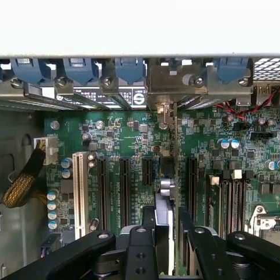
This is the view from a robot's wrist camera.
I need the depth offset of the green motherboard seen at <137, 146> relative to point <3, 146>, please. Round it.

5 cm

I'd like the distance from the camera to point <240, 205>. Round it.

21 cm

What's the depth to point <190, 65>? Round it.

10 cm

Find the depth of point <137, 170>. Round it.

22 cm

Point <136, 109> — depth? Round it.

21 cm

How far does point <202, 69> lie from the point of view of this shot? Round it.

10 cm

